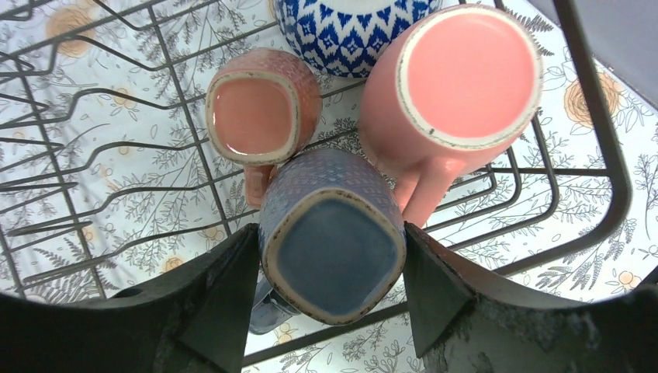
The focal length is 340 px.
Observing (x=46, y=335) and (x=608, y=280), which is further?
(x=608, y=280)

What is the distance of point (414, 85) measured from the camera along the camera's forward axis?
13.2 centimetres

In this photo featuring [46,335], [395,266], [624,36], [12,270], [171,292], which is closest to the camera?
[46,335]

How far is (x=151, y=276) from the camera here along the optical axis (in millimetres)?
274

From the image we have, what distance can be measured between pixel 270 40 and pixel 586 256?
0.973ft

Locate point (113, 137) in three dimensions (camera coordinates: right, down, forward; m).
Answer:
(-0.177, -0.042, 0.270)

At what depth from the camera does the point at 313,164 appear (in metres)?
0.14

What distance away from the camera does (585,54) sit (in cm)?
14.0

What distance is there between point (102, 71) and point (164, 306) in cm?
28.0

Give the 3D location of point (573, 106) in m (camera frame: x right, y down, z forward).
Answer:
(0.182, -0.063, 0.251)

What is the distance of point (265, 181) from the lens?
17.0cm

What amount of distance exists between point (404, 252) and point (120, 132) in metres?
0.26

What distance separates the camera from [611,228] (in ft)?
0.47

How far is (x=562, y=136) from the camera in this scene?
25.3 centimetres

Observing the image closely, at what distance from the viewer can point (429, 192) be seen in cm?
15.1

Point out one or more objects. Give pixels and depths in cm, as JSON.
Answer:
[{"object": "blue-and-white patterned dish", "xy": [349, 31], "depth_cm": 19.6}]

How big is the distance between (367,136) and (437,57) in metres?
0.07

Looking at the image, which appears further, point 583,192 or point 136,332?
point 583,192
